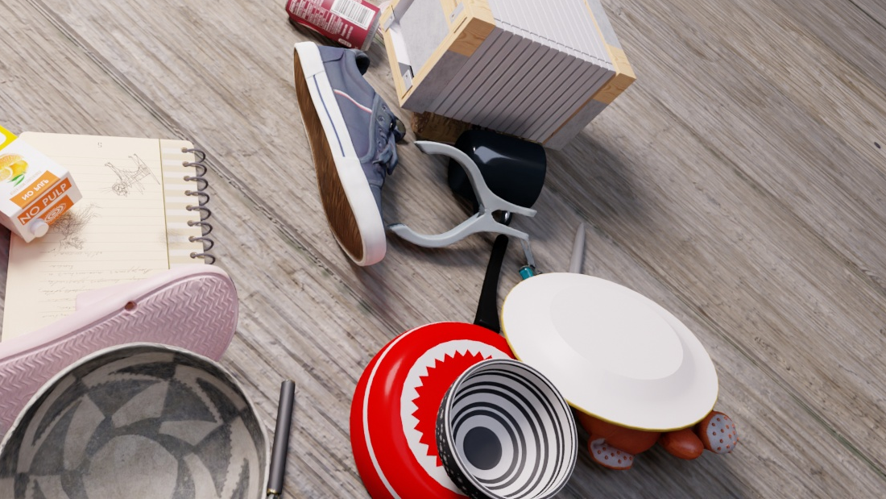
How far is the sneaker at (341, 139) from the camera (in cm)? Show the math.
Opposite edges: (326, 46), (378, 262)
Real size across the view: about 24.4 cm
Apparent size = sqrt((378 - 326)^2 + (262 - 46)^2) = 222 px
Focal length: about 740 px
Depth = focal length * real size / apparent size = 740 * 24.4 / 222 = 81.3 cm
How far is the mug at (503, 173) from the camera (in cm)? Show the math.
Opposite edges: (447, 168), (546, 168)
Real size across the view: about 11.8 cm
Apparent size = 546 - 447 = 99 px
Depth = focal length * real size / apparent size = 740 * 11.8 / 99 = 88.2 cm
